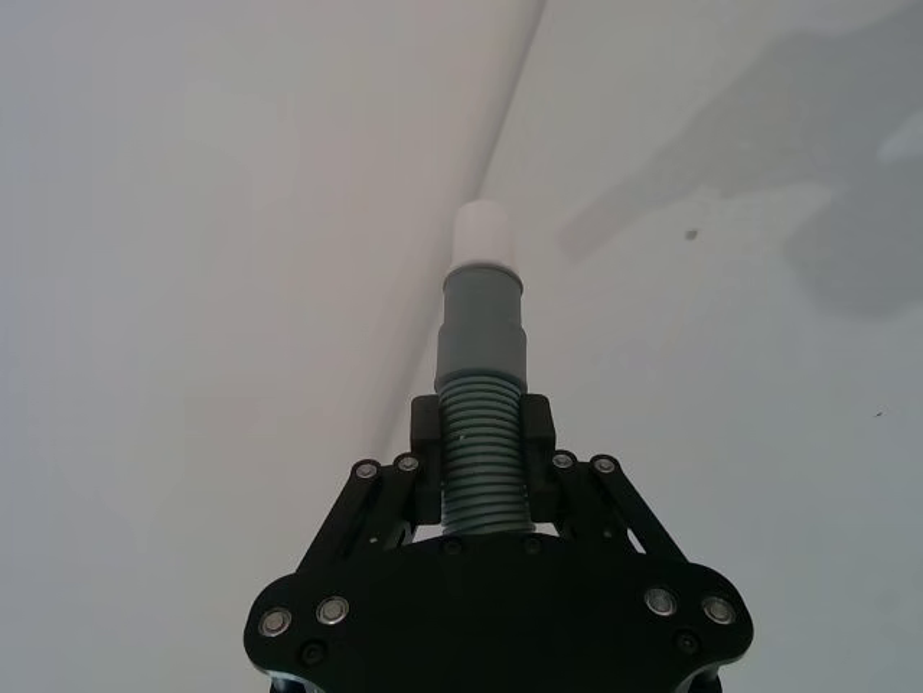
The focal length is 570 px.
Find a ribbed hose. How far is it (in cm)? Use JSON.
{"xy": [485, 480], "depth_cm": 14.7}
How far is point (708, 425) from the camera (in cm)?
22.6
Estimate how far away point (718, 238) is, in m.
0.264
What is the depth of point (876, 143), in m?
0.242
